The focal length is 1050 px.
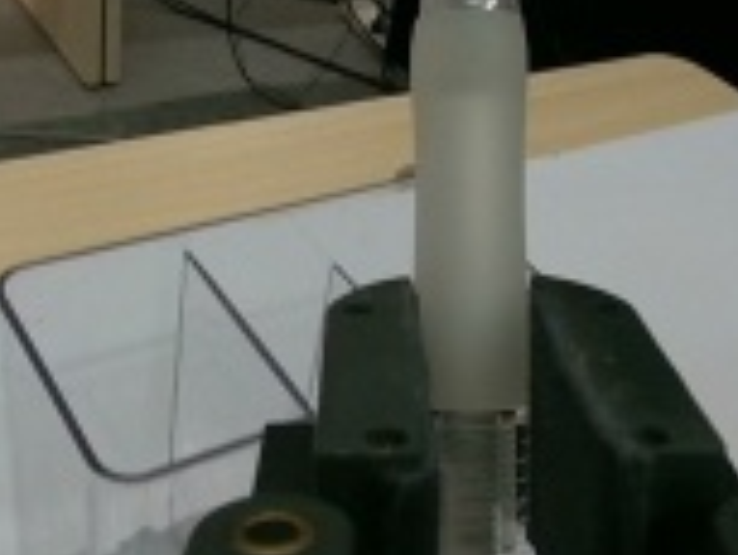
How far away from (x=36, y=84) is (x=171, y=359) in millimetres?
1701

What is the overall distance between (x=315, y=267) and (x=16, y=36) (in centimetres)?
183.3

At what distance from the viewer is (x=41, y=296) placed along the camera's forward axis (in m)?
0.214

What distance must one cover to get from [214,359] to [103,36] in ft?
5.475

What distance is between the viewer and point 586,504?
78 millimetres

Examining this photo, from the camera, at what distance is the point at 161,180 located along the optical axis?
0.462m

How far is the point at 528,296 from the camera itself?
9.7cm

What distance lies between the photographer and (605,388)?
8.1 centimetres

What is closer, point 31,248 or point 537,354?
point 537,354

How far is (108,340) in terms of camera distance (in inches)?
9.00

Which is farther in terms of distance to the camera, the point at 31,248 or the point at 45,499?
the point at 31,248

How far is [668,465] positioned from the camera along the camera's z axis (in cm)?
7.2

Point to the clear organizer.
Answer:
(137, 369)

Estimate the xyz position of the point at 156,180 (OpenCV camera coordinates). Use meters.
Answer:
(-0.093, -0.042, 0.461)

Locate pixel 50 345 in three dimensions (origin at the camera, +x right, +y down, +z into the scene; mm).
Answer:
(-66, 14, 219)

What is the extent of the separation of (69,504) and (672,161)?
0.391 meters

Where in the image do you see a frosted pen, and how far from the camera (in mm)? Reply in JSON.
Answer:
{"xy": [470, 234], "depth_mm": 96}

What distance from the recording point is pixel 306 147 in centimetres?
50.6

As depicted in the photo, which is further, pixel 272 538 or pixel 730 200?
pixel 730 200
